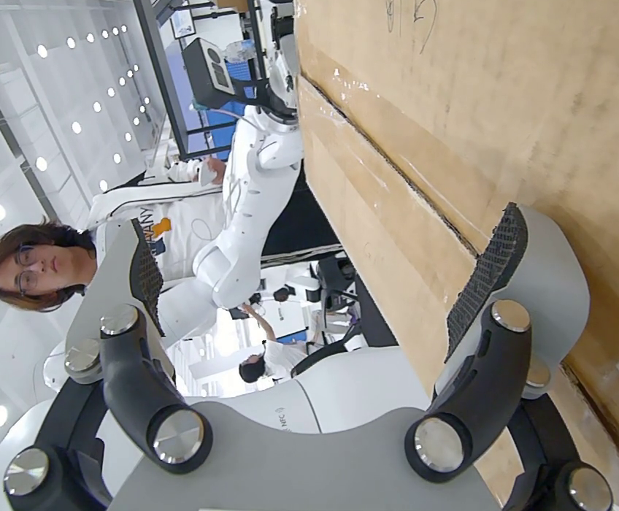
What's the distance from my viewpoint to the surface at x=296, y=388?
Approximately 52.9 cm.
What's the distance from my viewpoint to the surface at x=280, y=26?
Approximately 33.1 cm.
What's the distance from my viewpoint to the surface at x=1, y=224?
Approximately 409.7 cm.
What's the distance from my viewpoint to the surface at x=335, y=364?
Approximately 54.6 cm.
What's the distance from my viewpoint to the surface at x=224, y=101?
Approximately 34.3 cm.
